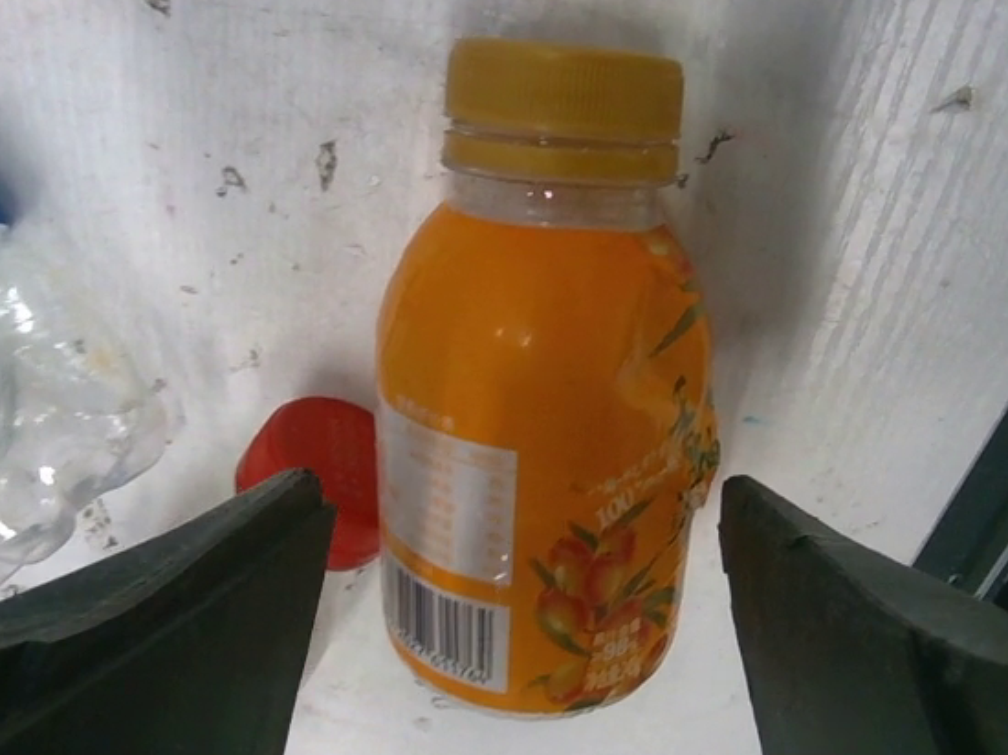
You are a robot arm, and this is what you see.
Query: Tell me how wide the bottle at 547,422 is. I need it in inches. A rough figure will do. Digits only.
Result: 2
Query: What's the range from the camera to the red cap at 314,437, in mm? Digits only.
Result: 181
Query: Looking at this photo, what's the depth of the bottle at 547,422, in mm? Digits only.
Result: 124
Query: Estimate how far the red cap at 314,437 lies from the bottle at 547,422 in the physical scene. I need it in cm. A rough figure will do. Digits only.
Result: 8
